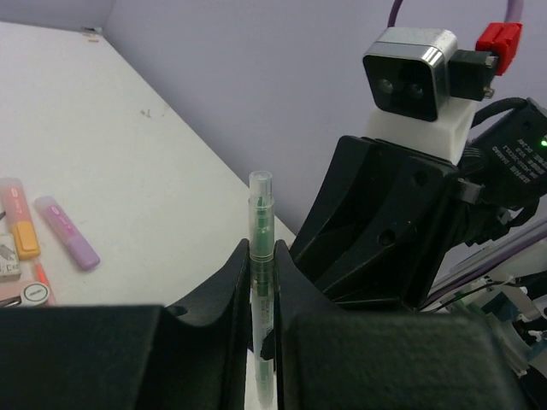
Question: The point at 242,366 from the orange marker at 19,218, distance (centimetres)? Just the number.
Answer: 42.6

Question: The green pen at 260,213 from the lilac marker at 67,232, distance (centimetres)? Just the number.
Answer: 40.6

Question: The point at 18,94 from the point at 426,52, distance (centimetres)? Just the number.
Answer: 62.4

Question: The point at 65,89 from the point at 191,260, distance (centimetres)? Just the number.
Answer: 39.7

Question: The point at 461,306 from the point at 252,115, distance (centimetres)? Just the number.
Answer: 99.2

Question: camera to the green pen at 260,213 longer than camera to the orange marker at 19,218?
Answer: No

